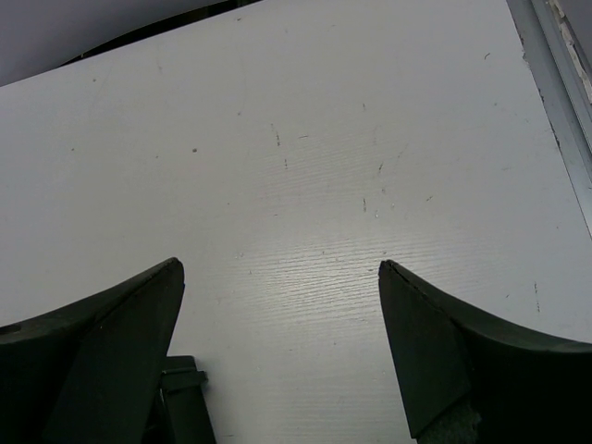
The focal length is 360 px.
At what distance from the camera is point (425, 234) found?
13.74 inches

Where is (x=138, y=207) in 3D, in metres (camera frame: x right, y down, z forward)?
(-0.201, -0.025, 0.458)

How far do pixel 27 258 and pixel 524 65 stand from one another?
648mm

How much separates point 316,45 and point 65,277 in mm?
435

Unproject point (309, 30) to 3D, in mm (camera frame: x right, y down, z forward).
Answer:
(17, -253, 463)

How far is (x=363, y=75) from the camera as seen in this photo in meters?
0.421

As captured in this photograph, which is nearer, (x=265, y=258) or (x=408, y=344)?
(x=408, y=344)

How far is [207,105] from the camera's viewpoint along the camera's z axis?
0.475 m

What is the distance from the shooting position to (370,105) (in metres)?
0.407

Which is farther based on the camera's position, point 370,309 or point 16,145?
point 16,145

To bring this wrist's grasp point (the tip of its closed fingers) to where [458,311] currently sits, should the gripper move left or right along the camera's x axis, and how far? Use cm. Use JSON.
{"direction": "right", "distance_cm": 4.7}

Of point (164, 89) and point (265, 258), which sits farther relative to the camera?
point (164, 89)

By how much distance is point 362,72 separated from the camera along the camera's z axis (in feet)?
1.386

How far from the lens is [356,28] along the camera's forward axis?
44.3cm

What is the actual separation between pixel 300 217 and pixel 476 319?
0.310 metres

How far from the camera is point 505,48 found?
1.250ft

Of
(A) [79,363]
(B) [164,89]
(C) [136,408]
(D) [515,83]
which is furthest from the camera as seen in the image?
(B) [164,89]

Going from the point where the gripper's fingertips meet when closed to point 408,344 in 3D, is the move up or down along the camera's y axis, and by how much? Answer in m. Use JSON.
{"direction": "down", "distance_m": 0.019}

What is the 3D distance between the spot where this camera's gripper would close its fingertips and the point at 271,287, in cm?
23.4

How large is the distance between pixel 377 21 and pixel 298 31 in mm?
102

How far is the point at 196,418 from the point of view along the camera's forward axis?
13.01 inches

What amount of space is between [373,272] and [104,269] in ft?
1.067

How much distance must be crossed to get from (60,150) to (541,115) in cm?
61.7

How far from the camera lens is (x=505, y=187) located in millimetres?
340

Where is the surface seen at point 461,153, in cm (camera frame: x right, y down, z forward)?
(16.6, -7.5, 36.2)

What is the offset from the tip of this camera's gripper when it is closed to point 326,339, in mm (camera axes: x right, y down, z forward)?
(35, 90, 197)

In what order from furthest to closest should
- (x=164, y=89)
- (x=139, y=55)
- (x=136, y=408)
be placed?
(x=139, y=55) → (x=164, y=89) → (x=136, y=408)
